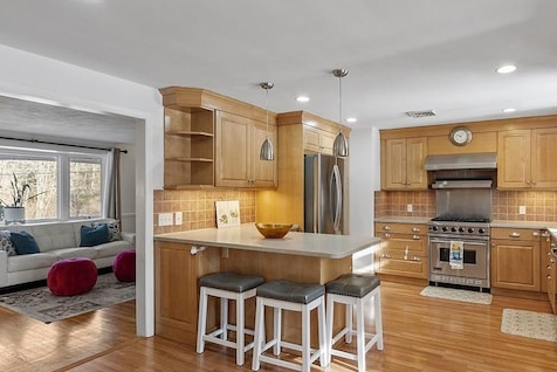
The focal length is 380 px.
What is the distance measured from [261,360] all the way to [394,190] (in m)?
3.68

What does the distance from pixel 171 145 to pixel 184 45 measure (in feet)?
4.57

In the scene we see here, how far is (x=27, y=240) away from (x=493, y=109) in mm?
6354

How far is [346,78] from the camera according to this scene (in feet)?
10.6

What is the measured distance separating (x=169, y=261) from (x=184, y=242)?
0.29 metres

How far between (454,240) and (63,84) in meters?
4.58

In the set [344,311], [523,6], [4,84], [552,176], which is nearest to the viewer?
[523,6]

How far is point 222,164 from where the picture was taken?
3874mm

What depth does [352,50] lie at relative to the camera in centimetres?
258

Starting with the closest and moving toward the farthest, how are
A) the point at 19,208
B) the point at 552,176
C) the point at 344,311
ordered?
the point at 344,311
the point at 552,176
the point at 19,208

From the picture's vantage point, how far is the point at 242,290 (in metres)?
3.06

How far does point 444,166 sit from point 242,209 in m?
2.83

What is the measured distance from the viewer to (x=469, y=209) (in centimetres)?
531

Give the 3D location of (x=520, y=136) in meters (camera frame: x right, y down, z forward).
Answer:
(3.17, -0.65, 4.78)

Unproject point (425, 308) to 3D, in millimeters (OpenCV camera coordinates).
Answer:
(1653, 1376, 4178)

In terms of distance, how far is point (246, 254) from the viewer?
3525 mm

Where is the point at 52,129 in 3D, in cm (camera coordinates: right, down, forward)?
(-337, -85, 610)

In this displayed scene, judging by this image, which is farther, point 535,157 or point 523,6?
point 535,157

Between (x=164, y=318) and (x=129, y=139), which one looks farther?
(x=129, y=139)

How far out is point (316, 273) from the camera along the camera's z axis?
3071mm

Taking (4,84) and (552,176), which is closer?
(4,84)

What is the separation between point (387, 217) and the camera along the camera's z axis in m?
6.03

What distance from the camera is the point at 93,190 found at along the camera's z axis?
7.57 m
